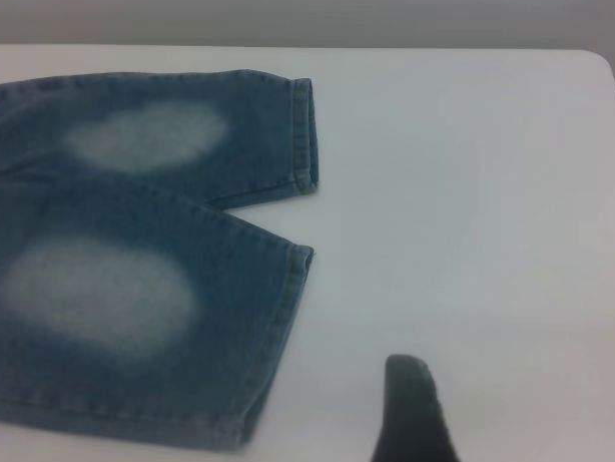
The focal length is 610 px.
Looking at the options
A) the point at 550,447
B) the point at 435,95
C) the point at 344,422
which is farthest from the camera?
the point at 435,95

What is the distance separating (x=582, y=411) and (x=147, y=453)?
307 mm

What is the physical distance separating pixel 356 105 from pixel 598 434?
389 mm

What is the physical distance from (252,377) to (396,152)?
0.897 feet

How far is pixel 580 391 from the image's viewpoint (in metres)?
0.444

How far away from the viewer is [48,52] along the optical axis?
750 millimetres

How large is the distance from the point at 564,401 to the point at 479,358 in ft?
0.210

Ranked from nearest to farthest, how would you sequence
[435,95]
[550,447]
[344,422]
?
[344,422] < [550,447] < [435,95]

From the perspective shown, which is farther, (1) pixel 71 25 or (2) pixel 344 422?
(1) pixel 71 25

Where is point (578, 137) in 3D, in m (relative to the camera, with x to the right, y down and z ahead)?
(0.268, -0.092, 0.611)

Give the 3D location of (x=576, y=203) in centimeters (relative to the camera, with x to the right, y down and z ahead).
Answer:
(24.3, -2.4, 55.7)

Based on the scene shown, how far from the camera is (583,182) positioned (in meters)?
0.572

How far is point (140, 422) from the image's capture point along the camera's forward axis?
43.8cm

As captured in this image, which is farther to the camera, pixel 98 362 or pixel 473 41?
pixel 473 41

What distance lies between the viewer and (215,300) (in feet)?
1.640

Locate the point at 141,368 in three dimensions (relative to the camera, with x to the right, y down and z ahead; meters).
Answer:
(-0.126, 0.104, 0.464)

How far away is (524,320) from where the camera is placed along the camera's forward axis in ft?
1.584

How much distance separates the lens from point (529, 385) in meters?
0.449

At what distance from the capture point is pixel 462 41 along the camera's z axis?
77.6 centimetres

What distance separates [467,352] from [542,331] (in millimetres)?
63

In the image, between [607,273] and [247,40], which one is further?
[247,40]

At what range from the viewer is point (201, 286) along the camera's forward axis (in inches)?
20.01

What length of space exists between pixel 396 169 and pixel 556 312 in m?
0.197
